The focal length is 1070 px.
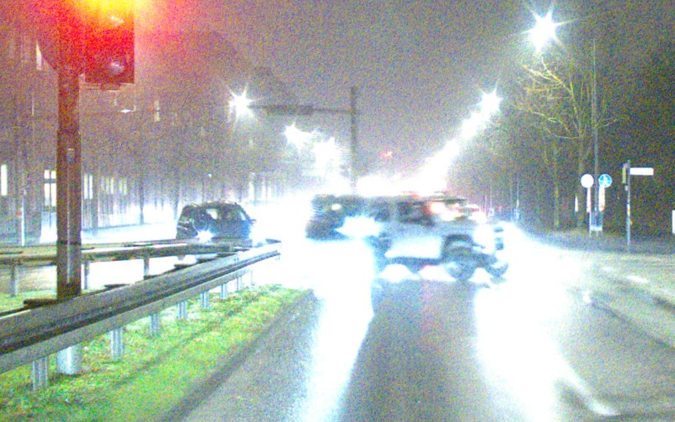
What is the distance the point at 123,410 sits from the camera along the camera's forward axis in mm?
7344

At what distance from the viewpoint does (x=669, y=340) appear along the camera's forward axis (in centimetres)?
1259

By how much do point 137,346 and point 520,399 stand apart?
3712 mm

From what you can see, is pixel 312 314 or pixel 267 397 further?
pixel 312 314

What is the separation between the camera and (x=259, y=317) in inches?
528

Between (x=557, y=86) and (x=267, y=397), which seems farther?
(x=557, y=86)

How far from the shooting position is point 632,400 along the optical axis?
8672mm

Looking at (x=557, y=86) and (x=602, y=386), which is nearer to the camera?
(x=602, y=386)

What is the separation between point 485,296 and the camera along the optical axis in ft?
61.0

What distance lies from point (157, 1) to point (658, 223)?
192ft

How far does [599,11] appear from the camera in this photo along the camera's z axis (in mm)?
54850

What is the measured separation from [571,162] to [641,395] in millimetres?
44277

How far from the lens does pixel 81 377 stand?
8.78 metres

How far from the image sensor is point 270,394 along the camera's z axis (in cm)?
920

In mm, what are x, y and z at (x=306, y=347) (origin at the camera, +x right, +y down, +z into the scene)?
(-352, 1477, 12284)

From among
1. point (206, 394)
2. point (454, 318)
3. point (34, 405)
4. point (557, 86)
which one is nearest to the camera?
point (34, 405)

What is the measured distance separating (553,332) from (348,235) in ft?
35.2

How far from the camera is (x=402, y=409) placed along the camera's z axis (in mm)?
8441

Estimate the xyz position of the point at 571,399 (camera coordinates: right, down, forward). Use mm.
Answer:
(1952, 1505, 8793)

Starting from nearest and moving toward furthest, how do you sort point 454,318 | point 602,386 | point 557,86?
point 602,386 < point 454,318 < point 557,86

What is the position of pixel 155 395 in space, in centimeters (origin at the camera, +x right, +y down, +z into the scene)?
(-131, 127, 794)

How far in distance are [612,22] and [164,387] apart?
50093mm

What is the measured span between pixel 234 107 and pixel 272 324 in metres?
33.5
